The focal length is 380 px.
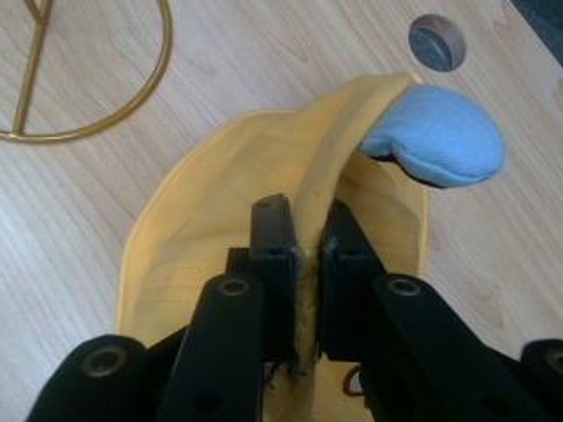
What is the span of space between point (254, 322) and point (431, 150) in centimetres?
6.3

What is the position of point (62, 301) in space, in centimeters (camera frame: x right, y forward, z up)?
(-12.6, 21.1, -5.2)

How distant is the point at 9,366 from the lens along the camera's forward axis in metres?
0.200

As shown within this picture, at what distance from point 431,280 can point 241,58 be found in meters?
0.201

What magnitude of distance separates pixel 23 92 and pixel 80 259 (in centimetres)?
10.9

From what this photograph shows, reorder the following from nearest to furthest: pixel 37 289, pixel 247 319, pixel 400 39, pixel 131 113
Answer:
pixel 247 319 < pixel 37 289 < pixel 131 113 < pixel 400 39

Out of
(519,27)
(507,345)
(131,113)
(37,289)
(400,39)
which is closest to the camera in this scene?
(37,289)

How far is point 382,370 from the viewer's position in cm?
7.1

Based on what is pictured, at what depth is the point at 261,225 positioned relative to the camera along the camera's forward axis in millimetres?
90

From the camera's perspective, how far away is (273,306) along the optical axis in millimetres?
79

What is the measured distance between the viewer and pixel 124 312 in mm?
210

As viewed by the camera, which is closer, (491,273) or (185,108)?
(185,108)

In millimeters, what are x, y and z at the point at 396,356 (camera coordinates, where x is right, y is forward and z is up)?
(18, 62, -23)

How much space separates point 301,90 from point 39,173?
17.8 centimetres

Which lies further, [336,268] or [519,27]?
[519,27]

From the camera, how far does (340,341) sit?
0.082 m

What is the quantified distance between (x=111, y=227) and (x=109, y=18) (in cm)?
14.1

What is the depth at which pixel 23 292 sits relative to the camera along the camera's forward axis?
0.207 m

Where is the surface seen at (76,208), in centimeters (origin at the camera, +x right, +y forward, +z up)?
(-12.3, 22.2, 0.2)

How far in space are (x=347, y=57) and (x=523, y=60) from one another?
0.154m

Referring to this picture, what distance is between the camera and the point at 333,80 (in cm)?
27.8

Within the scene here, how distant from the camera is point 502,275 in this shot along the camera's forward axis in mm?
281

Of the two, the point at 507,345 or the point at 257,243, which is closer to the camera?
the point at 257,243
